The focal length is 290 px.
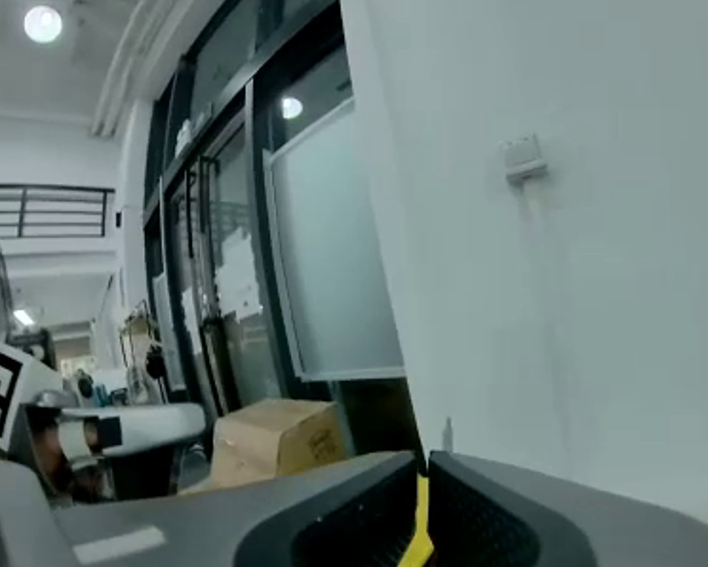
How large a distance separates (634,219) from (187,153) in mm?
2793

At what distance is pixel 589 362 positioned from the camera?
0.404 m

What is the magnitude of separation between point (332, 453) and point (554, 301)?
87.9 centimetres

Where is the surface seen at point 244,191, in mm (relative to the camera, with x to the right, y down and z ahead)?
(-672, -557, 1746)

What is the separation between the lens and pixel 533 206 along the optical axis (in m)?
0.479

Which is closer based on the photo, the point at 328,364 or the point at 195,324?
the point at 328,364

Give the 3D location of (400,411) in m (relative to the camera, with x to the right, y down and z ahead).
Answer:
(0.207, 0.623, 1.292)

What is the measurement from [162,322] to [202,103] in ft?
7.009

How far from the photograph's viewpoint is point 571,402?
0.421m

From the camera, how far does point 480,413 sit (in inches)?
21.49

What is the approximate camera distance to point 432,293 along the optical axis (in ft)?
2.035

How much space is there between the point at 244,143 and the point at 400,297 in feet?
5.391

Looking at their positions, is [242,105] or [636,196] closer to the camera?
[636,196]

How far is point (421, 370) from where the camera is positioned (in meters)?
0.630

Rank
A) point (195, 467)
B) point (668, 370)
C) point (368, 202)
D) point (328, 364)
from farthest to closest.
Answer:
point (195, 467)
point (328, 364)
point (368, 202)
point (668, 370)

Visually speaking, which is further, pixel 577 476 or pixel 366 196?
pixel 366 196

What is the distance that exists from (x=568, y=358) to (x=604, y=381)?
8.6cm

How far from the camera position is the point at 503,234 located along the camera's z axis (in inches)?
20.48

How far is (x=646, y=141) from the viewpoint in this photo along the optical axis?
1.078 ft

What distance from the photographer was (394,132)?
2.228 ft

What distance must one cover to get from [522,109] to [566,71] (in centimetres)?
13.0

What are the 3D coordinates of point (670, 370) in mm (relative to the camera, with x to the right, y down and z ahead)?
(554, 145, 297)

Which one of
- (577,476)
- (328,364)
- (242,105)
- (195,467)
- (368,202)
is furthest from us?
(195,467)
